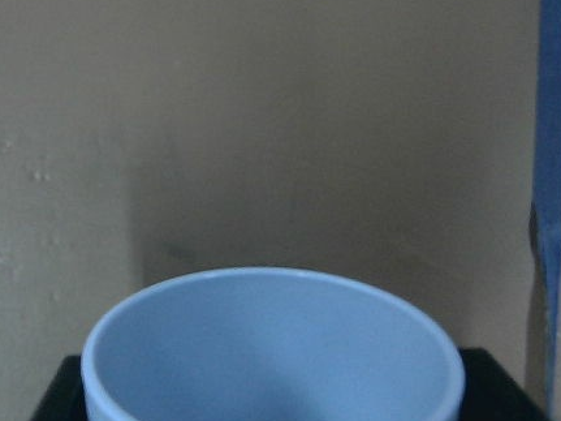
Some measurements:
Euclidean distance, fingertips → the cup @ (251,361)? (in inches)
0.3
